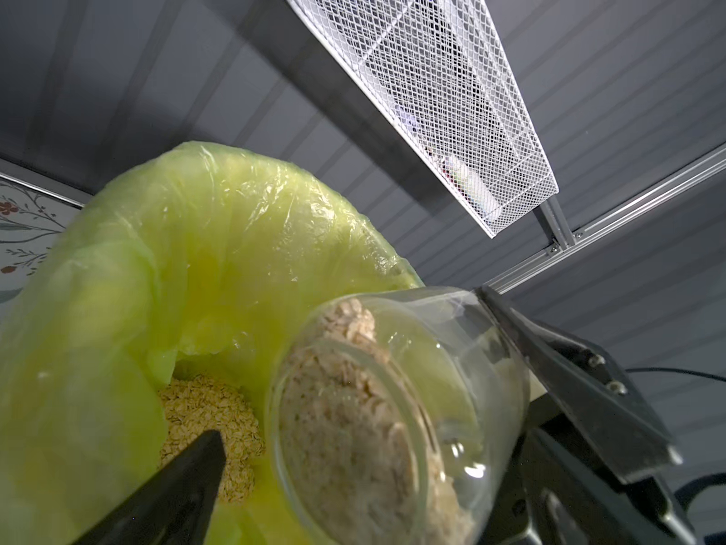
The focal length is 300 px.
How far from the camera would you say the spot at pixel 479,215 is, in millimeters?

420

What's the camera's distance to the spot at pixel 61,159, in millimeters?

386

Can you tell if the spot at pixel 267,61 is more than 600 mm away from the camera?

No

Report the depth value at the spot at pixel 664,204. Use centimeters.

64.9

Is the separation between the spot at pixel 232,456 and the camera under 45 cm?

Yes

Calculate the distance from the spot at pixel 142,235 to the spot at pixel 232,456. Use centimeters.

21.9

